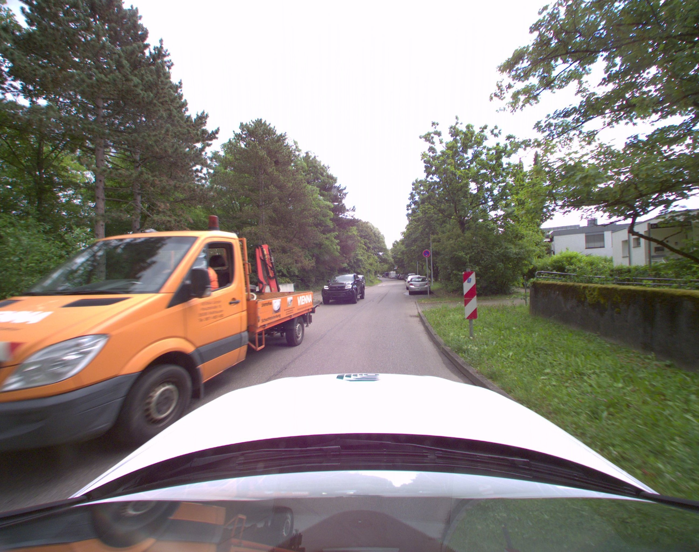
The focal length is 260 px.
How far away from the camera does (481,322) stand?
21.3 feet

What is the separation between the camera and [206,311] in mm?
3232

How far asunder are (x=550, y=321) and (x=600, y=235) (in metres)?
29.0

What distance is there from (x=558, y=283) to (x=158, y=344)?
7.79 metres

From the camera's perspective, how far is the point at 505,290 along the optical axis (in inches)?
591

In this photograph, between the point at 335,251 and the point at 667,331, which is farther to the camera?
the point at 335,251

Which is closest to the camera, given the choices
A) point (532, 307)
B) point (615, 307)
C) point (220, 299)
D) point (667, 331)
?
point (220, 299)

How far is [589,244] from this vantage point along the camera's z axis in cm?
2706

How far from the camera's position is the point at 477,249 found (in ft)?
49.3

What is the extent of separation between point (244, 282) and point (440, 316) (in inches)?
245

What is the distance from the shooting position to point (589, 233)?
2698cm

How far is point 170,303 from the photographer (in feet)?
9.08

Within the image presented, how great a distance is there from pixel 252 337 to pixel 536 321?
604 centimetres

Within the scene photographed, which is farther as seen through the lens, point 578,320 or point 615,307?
point 578,320

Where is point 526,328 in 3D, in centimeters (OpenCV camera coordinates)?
(380, 118, 579)

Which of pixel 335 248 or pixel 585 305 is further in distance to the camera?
pixel 335 248

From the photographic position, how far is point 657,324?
3.93 metres

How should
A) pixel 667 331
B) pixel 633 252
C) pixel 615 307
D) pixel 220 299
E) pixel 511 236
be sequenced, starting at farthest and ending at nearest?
1. pixel 633 252
2. pixel 511 236
3. pixel 615 307
4. pixel 667 331
5. pixel 220 299

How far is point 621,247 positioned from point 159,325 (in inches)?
1150

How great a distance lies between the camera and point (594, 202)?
536 cm

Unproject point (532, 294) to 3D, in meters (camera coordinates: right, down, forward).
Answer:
(5.07, 0.57, 7.47)

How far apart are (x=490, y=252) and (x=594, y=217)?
7640mm

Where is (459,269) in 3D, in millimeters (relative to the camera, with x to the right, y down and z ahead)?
(6142, -298, 15269)
